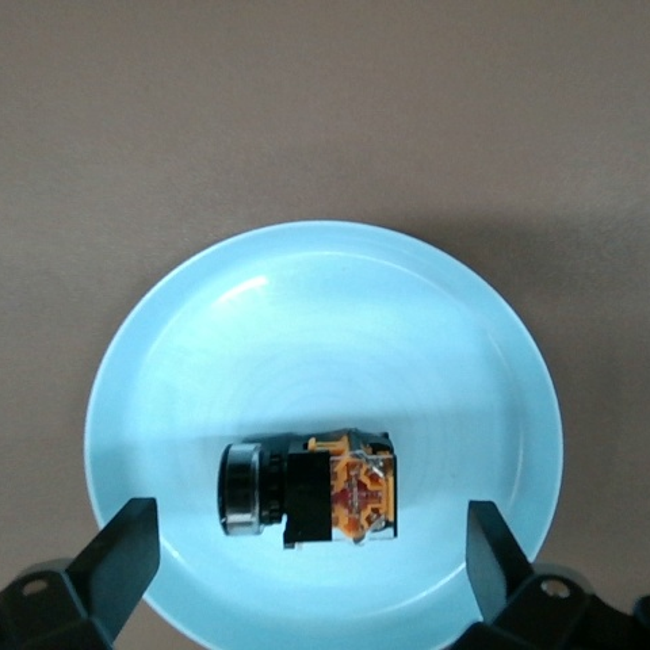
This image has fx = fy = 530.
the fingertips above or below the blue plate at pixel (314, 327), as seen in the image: Below.
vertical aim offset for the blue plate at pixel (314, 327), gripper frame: Up 2.3 in.
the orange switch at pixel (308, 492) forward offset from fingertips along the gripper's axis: 1.0 in.
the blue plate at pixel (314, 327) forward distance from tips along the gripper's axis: 1.9 in.
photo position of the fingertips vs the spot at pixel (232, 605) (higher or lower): Higher.
